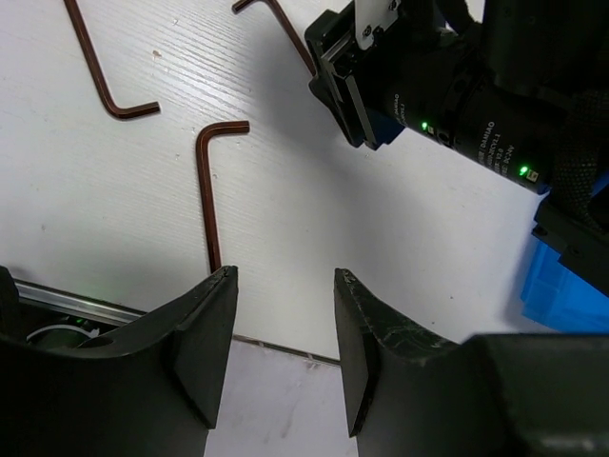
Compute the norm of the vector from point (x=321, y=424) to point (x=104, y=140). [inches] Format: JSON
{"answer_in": 13.6}
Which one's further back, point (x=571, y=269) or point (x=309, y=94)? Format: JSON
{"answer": "point (x=309, y=94)"}
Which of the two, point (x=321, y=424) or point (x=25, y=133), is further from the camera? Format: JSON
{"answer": "point (x=321, y=424)"}
